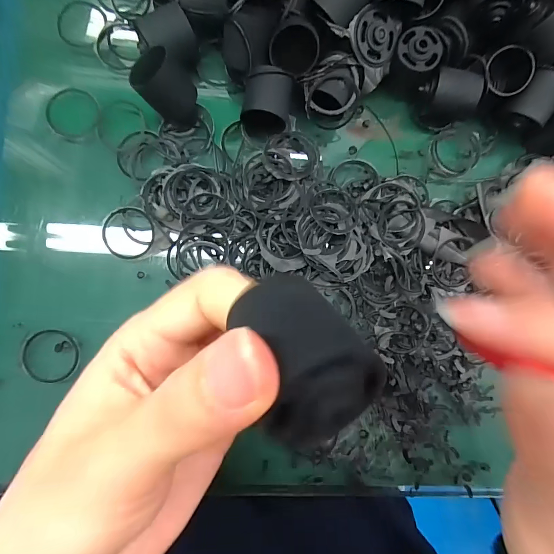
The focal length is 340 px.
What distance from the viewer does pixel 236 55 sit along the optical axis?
216 millimetres

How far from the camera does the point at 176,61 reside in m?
0.202

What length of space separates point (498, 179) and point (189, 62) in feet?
0.752

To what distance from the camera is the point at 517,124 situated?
0.235m

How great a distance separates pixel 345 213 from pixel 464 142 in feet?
0.369

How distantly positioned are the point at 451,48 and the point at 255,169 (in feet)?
0.519

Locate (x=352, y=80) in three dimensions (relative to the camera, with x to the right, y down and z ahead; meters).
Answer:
(0.048, -0.125, 0.214)

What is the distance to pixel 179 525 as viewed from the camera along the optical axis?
0.119 m

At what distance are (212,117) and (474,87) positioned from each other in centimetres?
17.5

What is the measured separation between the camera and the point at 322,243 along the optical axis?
223 mm

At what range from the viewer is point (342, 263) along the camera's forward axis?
22.2 cm

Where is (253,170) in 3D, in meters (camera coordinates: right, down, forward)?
(-0.016, -0.072, 0.228)

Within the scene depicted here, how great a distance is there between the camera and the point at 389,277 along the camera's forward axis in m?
0.228

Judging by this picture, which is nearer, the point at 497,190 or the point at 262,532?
the point at 262,532

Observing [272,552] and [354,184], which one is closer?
[272,552]

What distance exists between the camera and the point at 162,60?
195 millimetres

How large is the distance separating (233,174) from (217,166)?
13mm

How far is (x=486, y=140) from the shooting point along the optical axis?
9.82 inches

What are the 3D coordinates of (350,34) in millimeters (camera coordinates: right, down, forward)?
(45, -149, 207)

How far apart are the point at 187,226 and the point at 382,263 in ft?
0.442
